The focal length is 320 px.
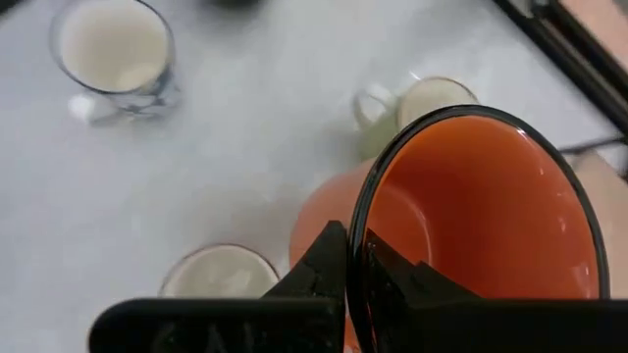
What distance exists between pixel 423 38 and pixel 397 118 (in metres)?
0.23

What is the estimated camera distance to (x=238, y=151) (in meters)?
0.37

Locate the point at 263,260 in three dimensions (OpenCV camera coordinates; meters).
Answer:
(-0.058, 0.092, 0.362)

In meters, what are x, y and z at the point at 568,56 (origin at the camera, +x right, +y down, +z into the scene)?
(0.403, -0.195, 0.498)

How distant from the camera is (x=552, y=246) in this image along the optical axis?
0.13 m

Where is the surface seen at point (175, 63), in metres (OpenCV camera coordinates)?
(-0.163, -0.136, 0.368)

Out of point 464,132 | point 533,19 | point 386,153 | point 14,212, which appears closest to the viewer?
point 386,153

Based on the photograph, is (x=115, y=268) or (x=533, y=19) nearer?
(x=115, y=268)

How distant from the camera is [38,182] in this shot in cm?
32.2

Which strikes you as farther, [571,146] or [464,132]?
[571,146]

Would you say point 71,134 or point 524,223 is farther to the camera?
point 71,134

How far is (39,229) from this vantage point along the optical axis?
1.040 feet

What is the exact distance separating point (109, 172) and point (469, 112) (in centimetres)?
35.6

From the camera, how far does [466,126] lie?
119 millimetres

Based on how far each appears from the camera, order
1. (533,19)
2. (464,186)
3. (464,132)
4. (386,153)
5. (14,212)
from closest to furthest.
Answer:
(386,153), (464,132), (464,186), (14,212), (533,19)

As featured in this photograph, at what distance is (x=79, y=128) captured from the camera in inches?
13.24

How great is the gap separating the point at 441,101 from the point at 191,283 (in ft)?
1.05

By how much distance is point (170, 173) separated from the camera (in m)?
0.35

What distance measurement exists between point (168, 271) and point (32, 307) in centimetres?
12.5

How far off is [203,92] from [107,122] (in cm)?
10.7

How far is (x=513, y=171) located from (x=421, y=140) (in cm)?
4.6

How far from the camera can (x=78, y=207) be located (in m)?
0.33

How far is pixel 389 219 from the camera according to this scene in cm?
17.2
